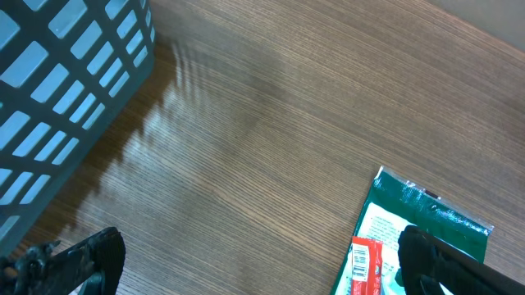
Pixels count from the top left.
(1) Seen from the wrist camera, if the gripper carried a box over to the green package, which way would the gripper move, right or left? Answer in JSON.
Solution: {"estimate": "right"}
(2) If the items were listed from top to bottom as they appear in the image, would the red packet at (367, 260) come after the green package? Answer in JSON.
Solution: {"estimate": "yes"}
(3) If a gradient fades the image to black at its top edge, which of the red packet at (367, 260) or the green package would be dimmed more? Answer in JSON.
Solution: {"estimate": "the green package"}
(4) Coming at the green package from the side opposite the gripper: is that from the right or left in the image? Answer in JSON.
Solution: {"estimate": "right"}
